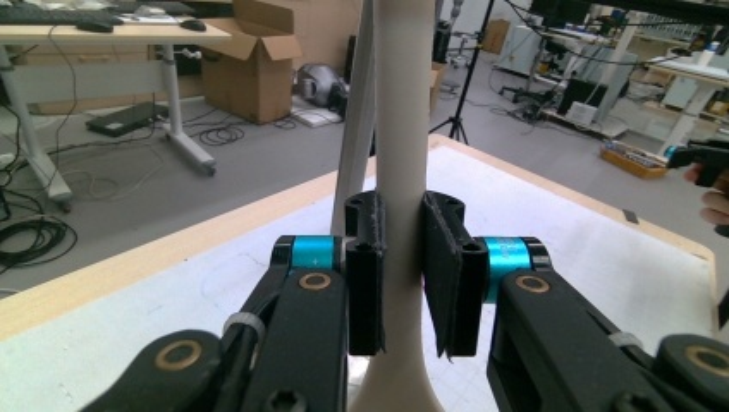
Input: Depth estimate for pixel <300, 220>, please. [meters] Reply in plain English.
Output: Seen from the camera, pixel <300, 220> lies at a depth of 0.52 m.
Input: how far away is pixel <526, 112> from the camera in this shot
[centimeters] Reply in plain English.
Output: Along the camera's viewing axis, pixel <526, 112> is 340 cm out.
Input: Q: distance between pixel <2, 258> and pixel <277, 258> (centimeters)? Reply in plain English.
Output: Measured in 3D, the distance from pixel <2, 258> to pixel <277, 258> is 156 cm.
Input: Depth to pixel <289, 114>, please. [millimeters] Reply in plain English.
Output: Pixel <289, 114> appears at a camera distance of 2486 mm.
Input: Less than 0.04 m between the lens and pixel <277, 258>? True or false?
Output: False
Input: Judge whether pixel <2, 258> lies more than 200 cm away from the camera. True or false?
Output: False
